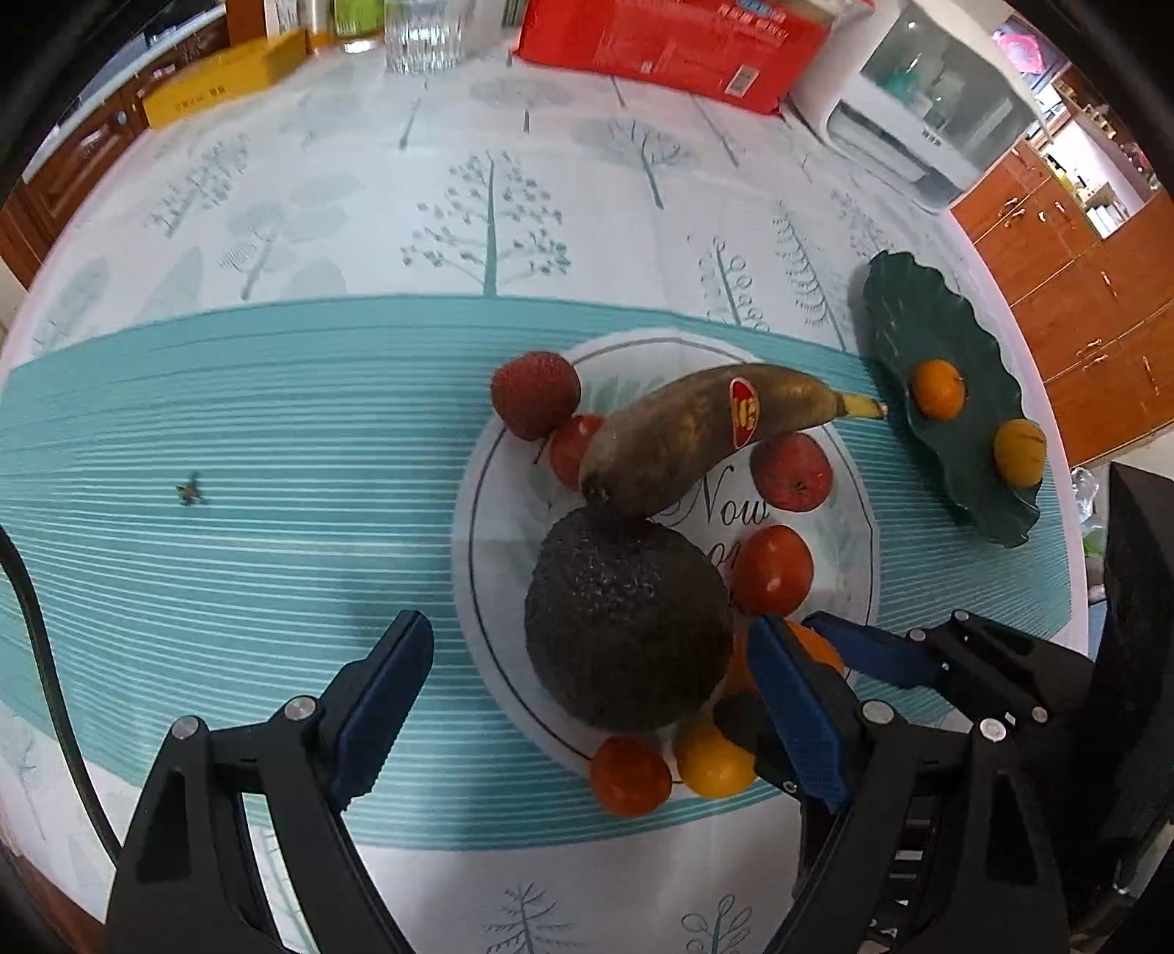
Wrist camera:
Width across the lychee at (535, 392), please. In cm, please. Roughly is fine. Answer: Approx. 3 cm
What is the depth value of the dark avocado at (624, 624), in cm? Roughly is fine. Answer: Approx. 11 cm
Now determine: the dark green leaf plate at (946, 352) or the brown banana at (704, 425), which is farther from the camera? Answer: The dark green leaf plate
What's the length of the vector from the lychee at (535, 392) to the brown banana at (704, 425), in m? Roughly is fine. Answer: Approx. 0.06 m
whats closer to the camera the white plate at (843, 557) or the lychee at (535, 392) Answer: The lychee
